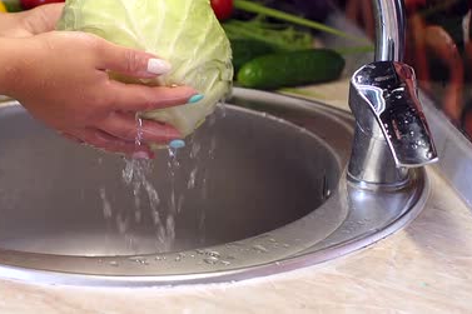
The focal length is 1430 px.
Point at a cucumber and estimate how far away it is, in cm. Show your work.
Position in the image: (291, 69)
Edges: (237, 76), (343, 61)
Span in the image = sqrt((343 - 237)^2 + (76 - 61)^2) = 107 px
True span ≈ 11.9 cm
Depth = focal length * true span / span in the image = 1430 * 11.9 / 107 = 159.0 cm
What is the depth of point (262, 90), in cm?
156.9
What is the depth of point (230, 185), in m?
1.52
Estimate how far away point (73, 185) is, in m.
1.55
